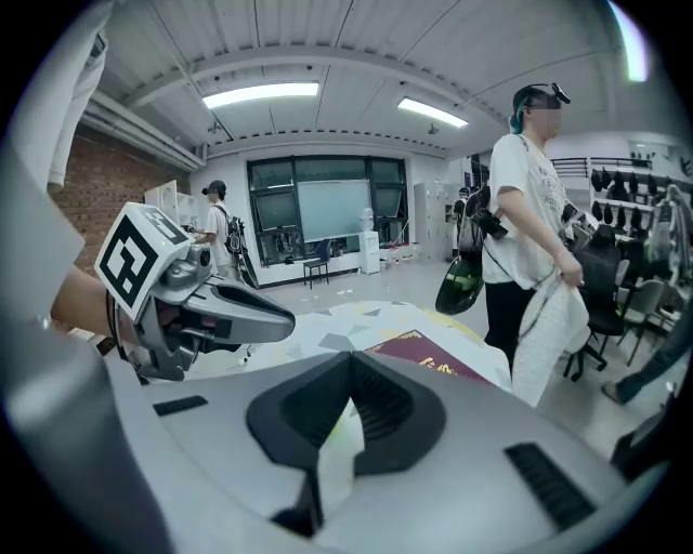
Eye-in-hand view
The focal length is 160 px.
Input: Along the viewing direction, how far away is point [429, 311]? Reply in plain English.
Output: The estimated depth of point [429, 311] from the camera is 51 cm.
Input: Point [326, 152] — depth? Reply in plain English.
Output: From the lens, point [326, 152] is about 293 cm away.
Input: point [261, 239] further than 130 cm from cam
Return a boolean.
Output: True
Input: In this picture, how far from the camera is point [235, 360]? Reply in plain English.
Output: Point [235, 360] is at a depth of 125 cm.
Input: camera to point [340, 177] distance pls
Reply in plain English.
Output: The distance from the camera to point [340, 177] comes out to 328 cm.
Input: Guess how far point [373, 190] is from the lens. Reply in plain English.
Output: The photo places point [373, 190] at a depth of 351 cm.
Input: In this picture, how far from the camera is point [232, 369]? Reply in plain English.
Output: Looking through the camera, point [232, 369] is about 114 cm away.
